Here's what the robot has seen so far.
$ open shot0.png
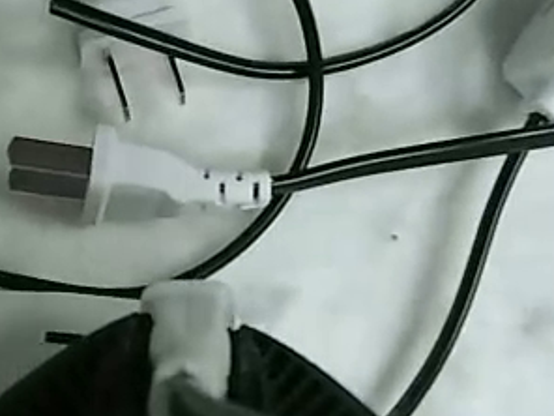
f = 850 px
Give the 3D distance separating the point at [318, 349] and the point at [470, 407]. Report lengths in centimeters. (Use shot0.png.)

3.5

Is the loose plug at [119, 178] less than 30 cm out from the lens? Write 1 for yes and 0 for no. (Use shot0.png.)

1

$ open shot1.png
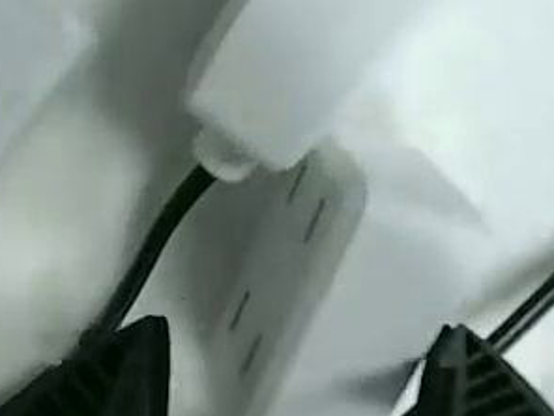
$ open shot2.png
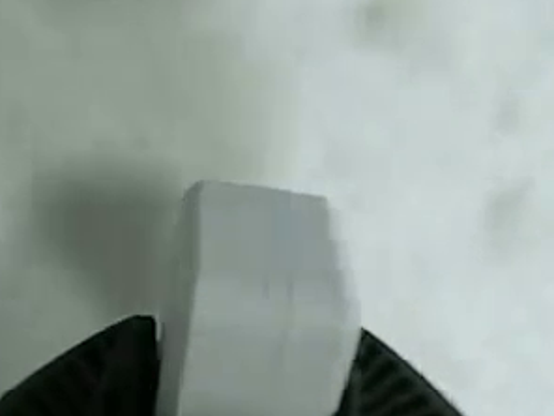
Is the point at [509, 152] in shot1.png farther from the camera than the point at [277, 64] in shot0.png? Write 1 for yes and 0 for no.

0

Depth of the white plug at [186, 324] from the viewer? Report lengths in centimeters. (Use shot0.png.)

13.1

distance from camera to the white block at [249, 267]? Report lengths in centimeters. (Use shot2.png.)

10.8

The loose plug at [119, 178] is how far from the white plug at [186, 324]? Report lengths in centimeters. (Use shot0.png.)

4.4

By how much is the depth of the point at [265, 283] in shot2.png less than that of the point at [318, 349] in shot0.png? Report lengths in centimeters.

7.6

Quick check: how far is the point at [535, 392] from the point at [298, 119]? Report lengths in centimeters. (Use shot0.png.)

7.9

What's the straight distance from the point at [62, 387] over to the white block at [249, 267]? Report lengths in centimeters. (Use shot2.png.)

3.1

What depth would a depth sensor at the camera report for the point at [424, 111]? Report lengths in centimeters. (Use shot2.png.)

14.2

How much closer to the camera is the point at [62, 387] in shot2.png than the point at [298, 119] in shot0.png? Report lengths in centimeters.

8.4

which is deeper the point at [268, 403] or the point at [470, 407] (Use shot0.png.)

point at [470, 407]

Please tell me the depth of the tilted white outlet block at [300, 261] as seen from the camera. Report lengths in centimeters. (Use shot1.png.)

11.6

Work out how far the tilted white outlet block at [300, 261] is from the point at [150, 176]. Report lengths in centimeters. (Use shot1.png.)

3.4

